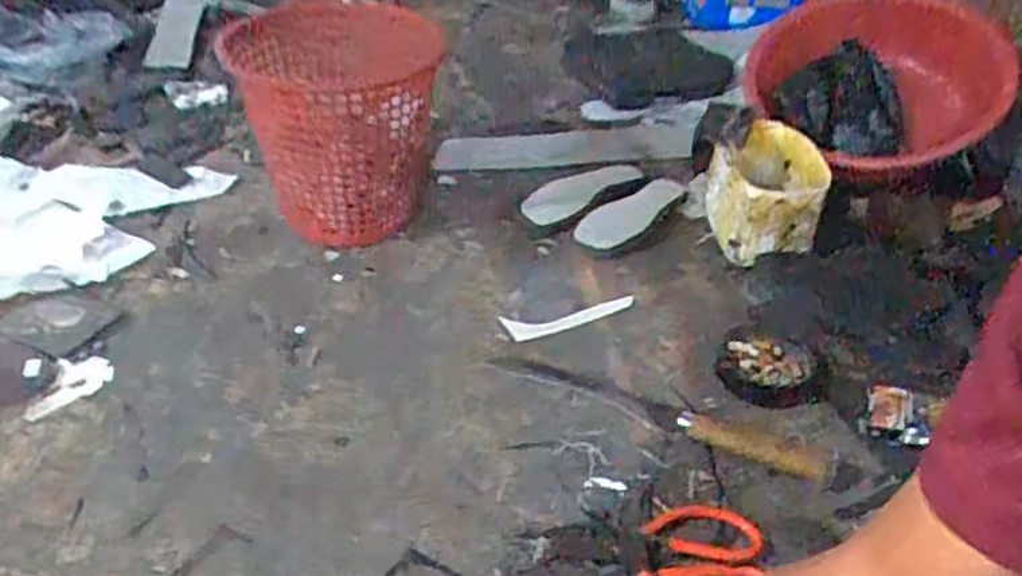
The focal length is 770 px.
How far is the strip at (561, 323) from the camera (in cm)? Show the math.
Edge pixels: (500, 323), (634, 303)
Real size ~ 15.7 cm
Apparent size = sqrt((634 - 500)**2 + (323 - 303)**2) = 135 px
Depth = focal length * real size / apparent size = 770 * 15.7 / 135 = 89.5 cm
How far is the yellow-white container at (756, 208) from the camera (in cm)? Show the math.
Edge pixels: (754, 120), (754, 264)
Real size ~ 18.4 cm
Apparent size = 264 - 120 = 144 px
Depth = focal length * real size / apparent size = 770 * 18.4 / 144 = 98.4 cm
